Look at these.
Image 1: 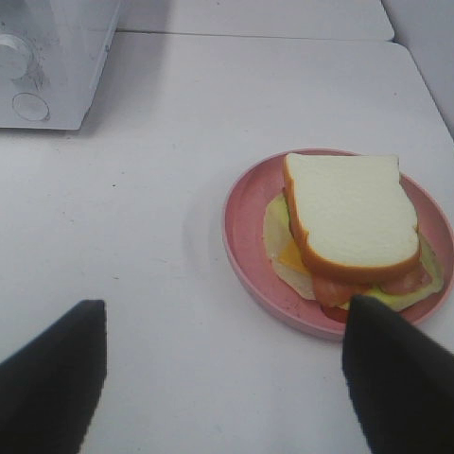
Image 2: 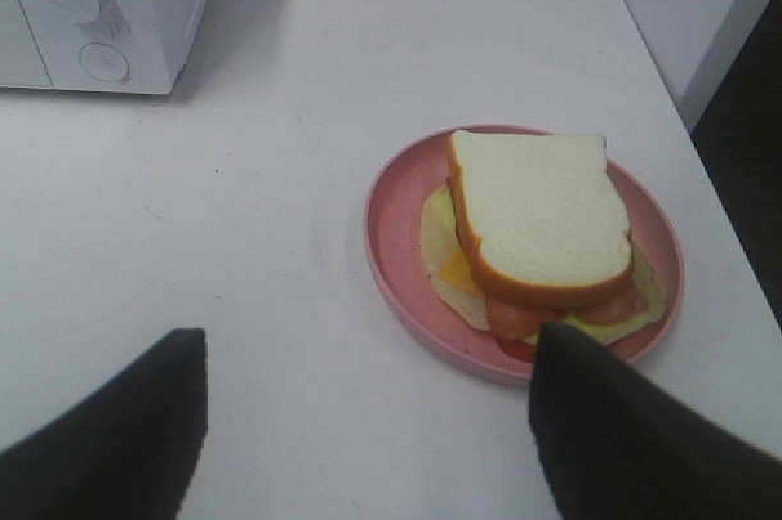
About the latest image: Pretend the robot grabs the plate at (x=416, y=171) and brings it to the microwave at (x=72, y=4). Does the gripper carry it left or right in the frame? Left
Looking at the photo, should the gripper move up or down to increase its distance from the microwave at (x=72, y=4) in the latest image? Down
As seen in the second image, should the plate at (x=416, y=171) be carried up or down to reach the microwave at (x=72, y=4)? Up
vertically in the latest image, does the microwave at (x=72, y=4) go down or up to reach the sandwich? Down
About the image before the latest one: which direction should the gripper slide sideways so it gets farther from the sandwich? Left
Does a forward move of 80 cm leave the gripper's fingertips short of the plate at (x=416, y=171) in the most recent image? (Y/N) N
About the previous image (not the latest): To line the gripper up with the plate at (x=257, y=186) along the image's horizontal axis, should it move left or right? Right
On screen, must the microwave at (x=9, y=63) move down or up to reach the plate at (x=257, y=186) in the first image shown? Down
